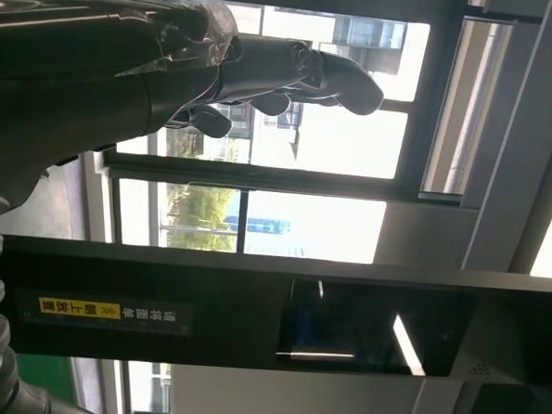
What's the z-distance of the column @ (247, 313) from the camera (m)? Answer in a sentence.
The depth of the column @ (247, 313) is 0.443 m.

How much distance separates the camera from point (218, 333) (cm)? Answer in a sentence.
The camera is separated from point (218, 333) by 45.5 cm.

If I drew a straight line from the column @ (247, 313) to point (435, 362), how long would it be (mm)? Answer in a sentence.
The straight-line distance between the column @ (247, 313) and point (435, 362) is 224 mm.

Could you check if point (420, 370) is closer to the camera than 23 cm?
Nope.

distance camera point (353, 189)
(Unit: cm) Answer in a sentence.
Relative to the camera, point (353, 189) sits at a depth of 260.9 cm.

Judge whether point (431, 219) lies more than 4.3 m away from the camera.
Nope.

